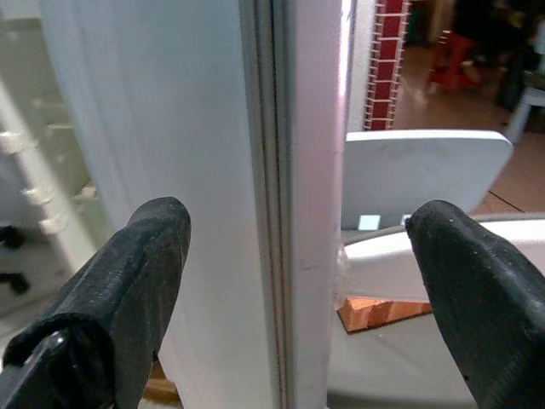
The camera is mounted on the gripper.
The surface at (33, 143) is how far from the camera?
[A] 70.1 cm
[B] 434.5 cm
[C] 128.8 cm
[D] 236.6 cm
Answer:
A
Could you estimate how far the surface at (475, 262) is from the camera?
[A] 7.1 cm
[B] 3.2 cm
[C] 4.8 cm
[D] 2.1 cm
Answer:
A
What's the camera depth reading for the surface at (130, 316)?
[A] 6.1 cm
[B] 4.2 cm
Answer:
A
I'd like the distance from the camera to the surface at (74, 221).
[A] 484.3 cm
[B] 146.7 cm
[C] 266.5 cm
[D] 80.7 cm
Answer:
D
